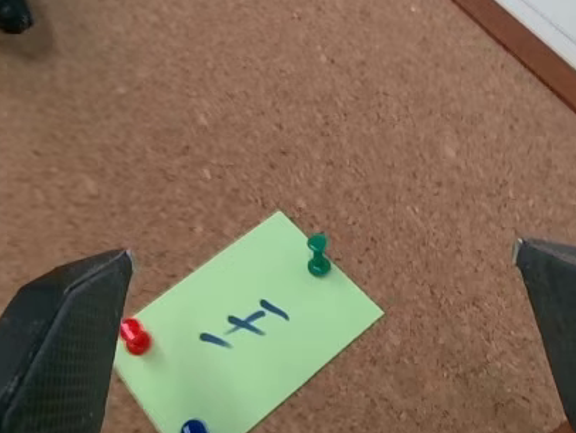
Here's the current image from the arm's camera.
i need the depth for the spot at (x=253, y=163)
20.7cm
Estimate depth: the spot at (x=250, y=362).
16.8cm
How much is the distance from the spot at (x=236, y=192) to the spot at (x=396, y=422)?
9.2cm
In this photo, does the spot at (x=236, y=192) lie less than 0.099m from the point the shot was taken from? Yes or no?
no
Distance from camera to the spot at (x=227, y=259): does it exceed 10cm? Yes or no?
yes
